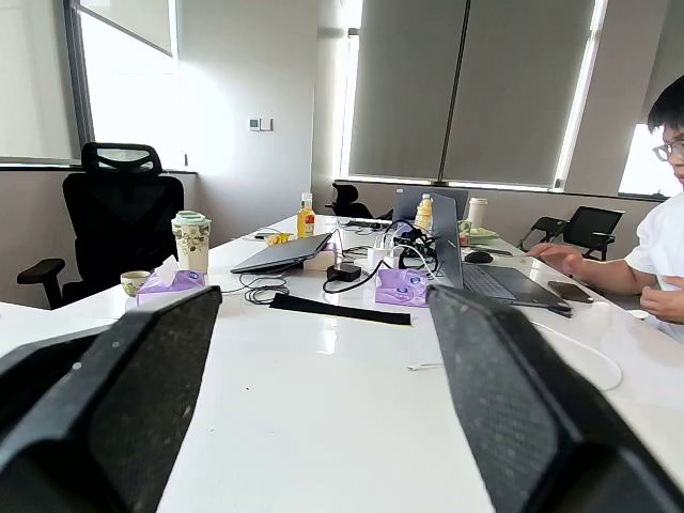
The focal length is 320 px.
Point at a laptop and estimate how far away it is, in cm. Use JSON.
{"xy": [279, 257], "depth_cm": 88.6}
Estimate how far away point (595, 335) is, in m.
0.630
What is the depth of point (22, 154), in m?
1.375
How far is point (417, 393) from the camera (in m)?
0.424
